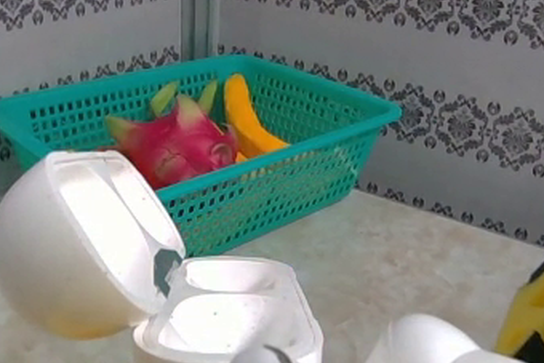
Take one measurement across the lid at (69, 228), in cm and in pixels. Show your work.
True span ≈ 2.0 cm
Endpoints: (30, 169), (133, 325)
Apparent span = √((133 − 30)² + (325 − 169)²) = 187 px
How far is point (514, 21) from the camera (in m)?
0.63
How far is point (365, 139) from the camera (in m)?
0.62
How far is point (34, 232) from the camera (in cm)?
6.2
